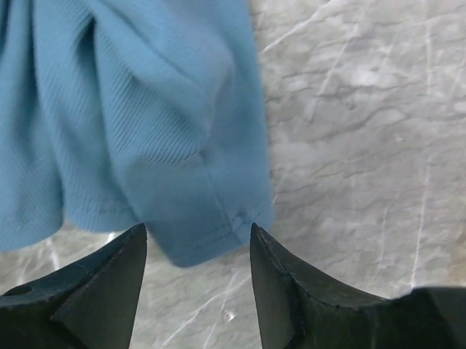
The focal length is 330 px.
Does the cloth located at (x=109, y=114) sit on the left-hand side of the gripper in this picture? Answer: Yes.
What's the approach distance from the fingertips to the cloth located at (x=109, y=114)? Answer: About 2 cm along the axis.
